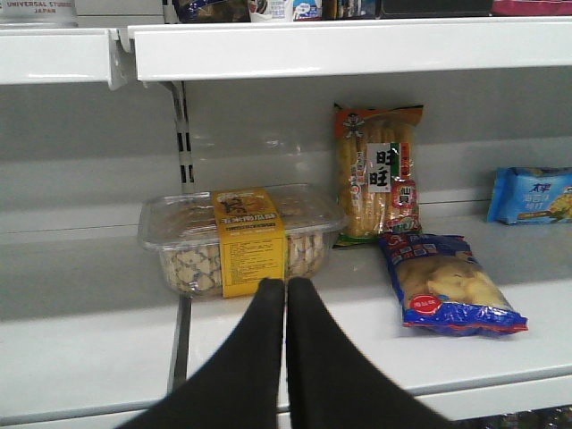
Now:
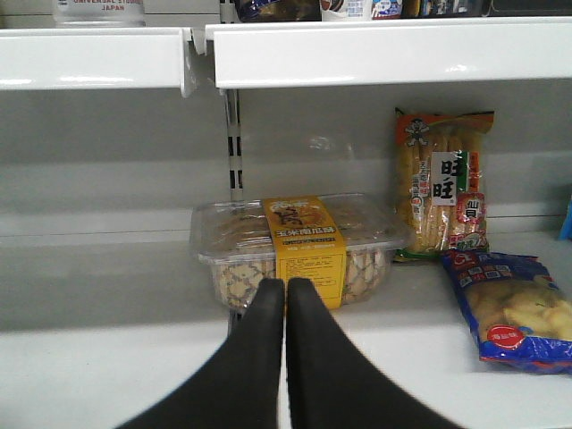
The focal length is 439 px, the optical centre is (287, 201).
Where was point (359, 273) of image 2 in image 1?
[300, 256]
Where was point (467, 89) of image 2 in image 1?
[399, 85]
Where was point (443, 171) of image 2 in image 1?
[378, 160]
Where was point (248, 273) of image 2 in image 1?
[195, 259]
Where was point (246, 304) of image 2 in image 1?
[194, 288]
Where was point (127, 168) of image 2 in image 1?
[77, 165]
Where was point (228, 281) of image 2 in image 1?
[176, 268]
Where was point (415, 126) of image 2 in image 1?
[351, 120]
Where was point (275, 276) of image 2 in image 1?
[221, 261]
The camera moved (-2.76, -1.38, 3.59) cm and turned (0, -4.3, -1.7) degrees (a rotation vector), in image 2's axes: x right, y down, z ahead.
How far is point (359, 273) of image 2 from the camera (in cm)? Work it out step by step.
In image 1: (300, 256)
Lens distortion: small
Corrected for the turn = (300, 256) rotated by (0, 4.3, 1.7) degrees = (331, 257)
Disparity in x = 331 - 359 = -28 px
Pixels from centre = 331 - 287 = 44 px
Depth = (focal length · move right - pixels from centre · move ahead) / disparity = (439 · (-2.76) - 44 · 3.59) / (-28) = (-1211.64 - 157.96) / (-28) = -1369.6 / (-28) = 48.9 cm
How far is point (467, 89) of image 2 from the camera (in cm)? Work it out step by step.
In image 1: (399, 85)
Lens distortion: small
Corrected for the turn = (399, 85) rotated by (0, 4.3, 1.7) degrees = (438, 86)
Disparity in x = 438 - 467 = -29 px
Pixels from centre = 438 - 287 = 151 px
Depth = (focal length · move right - pixels from centre · move ahead) / disparity = (439 · (-2.76) - 151 · 3.59) / (-29) = (-1211.64 - 542.09) / (-29) = -1753.73 / (-29) = 60.5 cm
